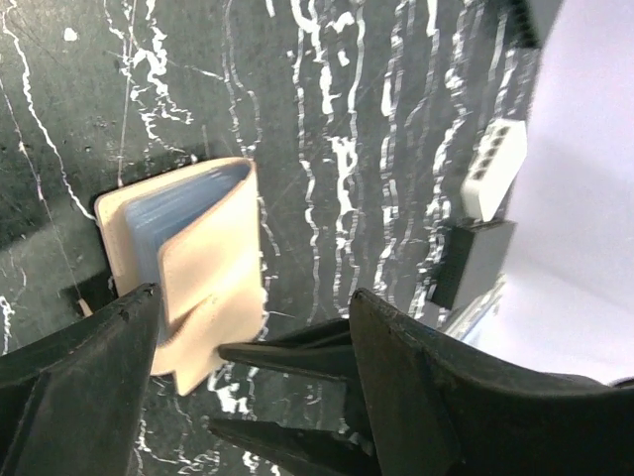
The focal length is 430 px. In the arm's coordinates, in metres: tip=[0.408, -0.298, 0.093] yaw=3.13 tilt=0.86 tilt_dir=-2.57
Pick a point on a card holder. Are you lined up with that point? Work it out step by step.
Card holder: at (178, 220)
Where the gripper would land if lowered vertically: (182, 253)
Offset right in the image ≈ 0.006 m
Offset up in the image ≈ 0.009 m
Image right, in the arm's axes = (cos(yaw), sin(yaw)) = (cos(3.13), sin(3.13)) = (-1.000, 0.012)
Image up, in the arm's axes = (-sin(yaw), cos(yaw)) = (-0.012, -1.000)
Move = offset right × image right + offset up × image up = 0.006 × (-1.000, 0.012) + 0.009 × (-0.012, -1.000) = (-0.006, -0.009) m
New position = tip + move = (0.408, -0.298) + (-0.006, -0.009) = (0.402, -0.307) m
Distance to move = √((-0.006)² + (-0.009)²) = 0.011 m
Lined up (within 0.02 m)? 0.011 < 0.02, so yes
